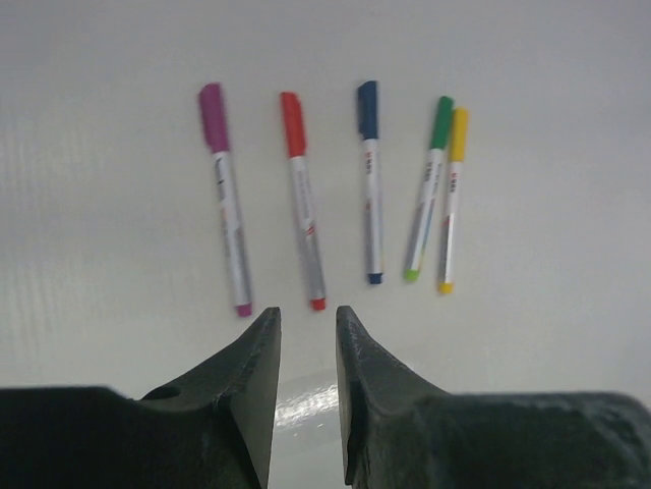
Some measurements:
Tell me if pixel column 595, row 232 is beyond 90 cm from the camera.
Nope.

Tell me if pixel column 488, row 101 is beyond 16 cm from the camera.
Yep.

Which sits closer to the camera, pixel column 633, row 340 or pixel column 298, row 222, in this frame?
From the camera's viewpoint, the closer of pixel column 633, row 340 and pixel column 298, row 222 is pixel column 298, row 222.

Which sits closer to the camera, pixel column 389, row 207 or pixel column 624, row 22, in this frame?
When pixel column 389, row 207 and pixel column 624, row 22 are compared by distance to the camera, the closer is pixel column 389, row 207.

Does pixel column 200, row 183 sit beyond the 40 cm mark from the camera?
Nope.

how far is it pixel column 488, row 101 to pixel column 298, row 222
The 3D distance between pixel column 488, row 101 and pixel column 298, row 222 comes to 19.4 cm.

